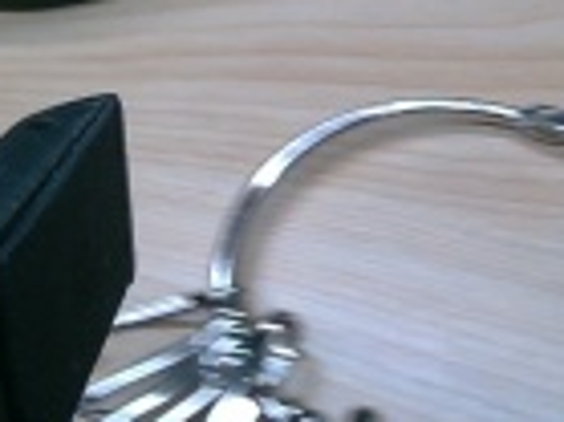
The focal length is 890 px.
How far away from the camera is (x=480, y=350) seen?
156 millimetres

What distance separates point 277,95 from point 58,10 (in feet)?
0.27

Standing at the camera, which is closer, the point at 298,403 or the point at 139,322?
the point at 298,403

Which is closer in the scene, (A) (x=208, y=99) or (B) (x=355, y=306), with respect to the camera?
(B) (x=355, y=306)

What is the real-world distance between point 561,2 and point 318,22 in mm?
61

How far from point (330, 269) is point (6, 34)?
0.436 ft

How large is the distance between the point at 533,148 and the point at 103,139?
11.2cm

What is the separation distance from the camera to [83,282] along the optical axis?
9.0 centimetres

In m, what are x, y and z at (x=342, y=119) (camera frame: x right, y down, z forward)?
(0.014, -0.020, 0.195)

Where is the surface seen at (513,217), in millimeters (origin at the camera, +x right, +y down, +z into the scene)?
(46, 1, 171)

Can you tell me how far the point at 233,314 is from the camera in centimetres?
16.6

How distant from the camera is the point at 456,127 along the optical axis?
190 mm

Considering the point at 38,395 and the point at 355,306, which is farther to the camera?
the point at 355,306

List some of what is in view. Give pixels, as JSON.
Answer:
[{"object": "key ring", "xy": [464, 294]}]

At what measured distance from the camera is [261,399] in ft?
0.51

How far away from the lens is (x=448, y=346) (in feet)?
0.52

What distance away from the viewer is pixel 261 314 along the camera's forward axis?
0.561 feet

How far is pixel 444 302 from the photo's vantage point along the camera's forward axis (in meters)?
0.16
